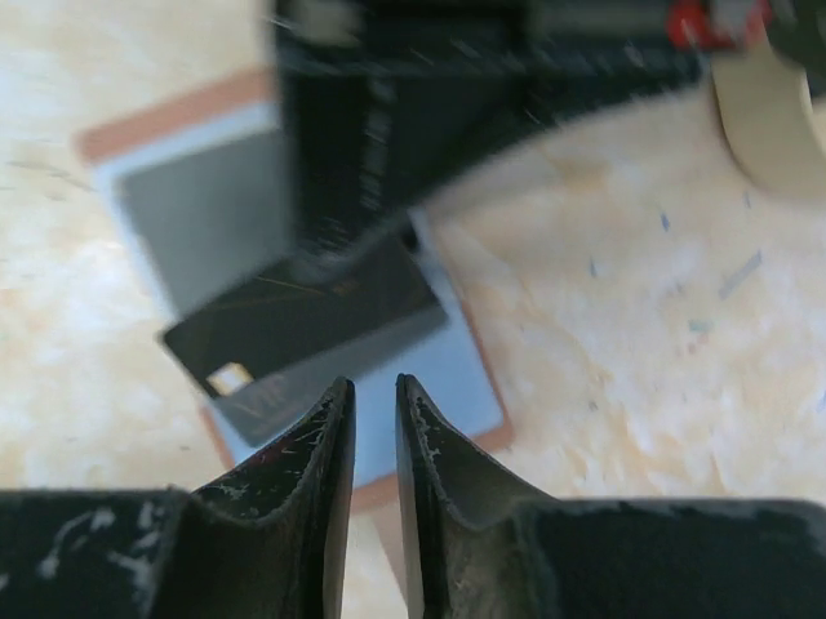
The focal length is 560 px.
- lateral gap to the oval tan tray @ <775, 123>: Right: 13.3 centimeters
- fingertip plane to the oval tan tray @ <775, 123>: 8.7 centimeters
